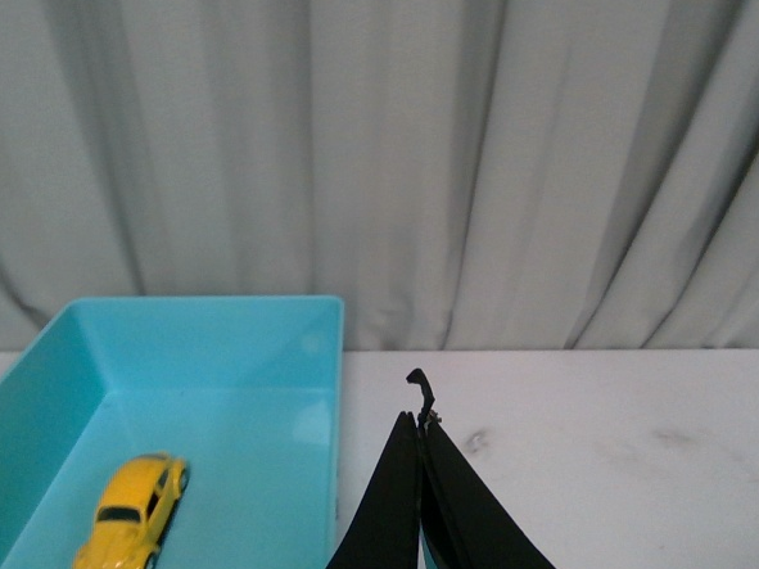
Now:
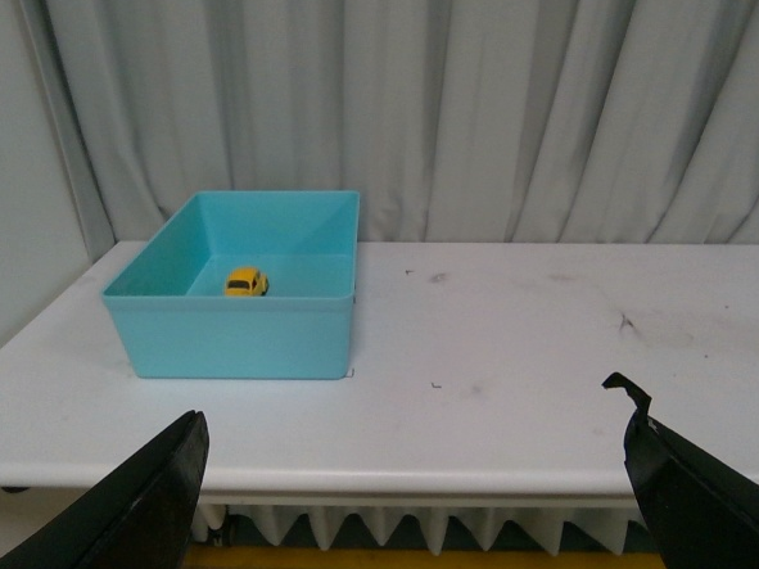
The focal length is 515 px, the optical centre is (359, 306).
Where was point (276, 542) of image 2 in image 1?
hidden
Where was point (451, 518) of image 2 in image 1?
hidden
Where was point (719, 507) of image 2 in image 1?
on the gripper
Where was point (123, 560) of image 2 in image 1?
on the gripper
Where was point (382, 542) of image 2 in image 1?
hidden
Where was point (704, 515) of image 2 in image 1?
on the gripper
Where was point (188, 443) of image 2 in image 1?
on the gripper
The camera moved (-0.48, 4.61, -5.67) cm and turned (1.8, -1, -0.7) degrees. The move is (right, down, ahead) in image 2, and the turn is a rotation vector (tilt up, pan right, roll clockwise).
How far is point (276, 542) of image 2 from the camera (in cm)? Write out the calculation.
Same point in image 1: hidden, so can't triangulate
Depth by eye ≈ 91.6 cm
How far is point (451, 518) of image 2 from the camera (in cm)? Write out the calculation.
Same point in image 1: hidden, so can't triangulate
Depth by eye ≈ 90.6 cm
